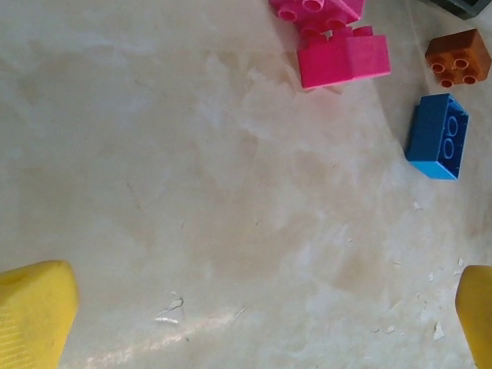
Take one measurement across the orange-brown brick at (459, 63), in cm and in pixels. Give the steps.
Physical span ≈ 3.5 cm
Edges: (452, 34), (464, 83)
Apparent span = √((464 - 452)² + (83 - 34)²) = 50 px
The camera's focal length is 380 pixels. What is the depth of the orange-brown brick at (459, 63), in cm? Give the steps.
Distance from the camera = focal length × physical span / apparent span = 380 × 3.5 / 50 = 26.6 cm
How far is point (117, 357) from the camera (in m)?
0.13
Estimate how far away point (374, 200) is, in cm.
22.9
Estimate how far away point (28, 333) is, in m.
0.08
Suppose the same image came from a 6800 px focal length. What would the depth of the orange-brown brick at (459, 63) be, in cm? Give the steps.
Distance from the camera = focal length × physical span / apparent span = 6800 × 3.5 / 50 = 476.0 cm
